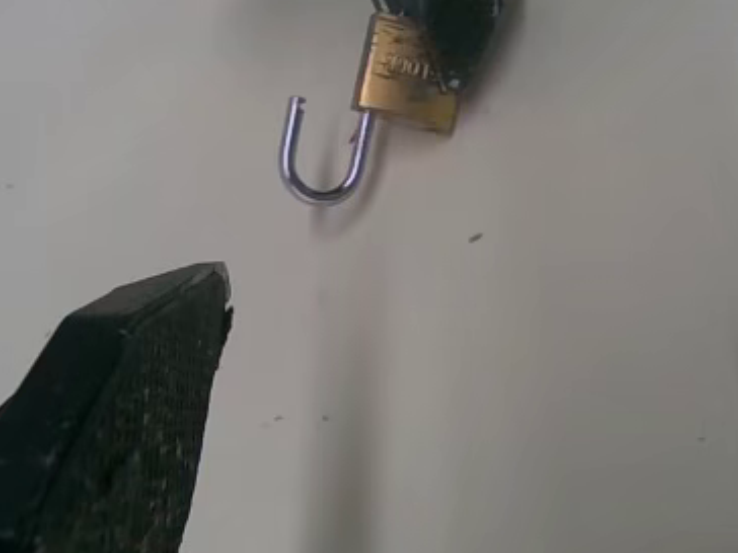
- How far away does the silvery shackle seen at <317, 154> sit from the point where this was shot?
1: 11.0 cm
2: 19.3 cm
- 2
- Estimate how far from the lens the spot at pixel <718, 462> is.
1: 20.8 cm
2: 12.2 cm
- 2
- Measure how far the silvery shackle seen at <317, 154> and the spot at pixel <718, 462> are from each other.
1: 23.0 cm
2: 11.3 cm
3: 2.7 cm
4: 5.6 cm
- 2
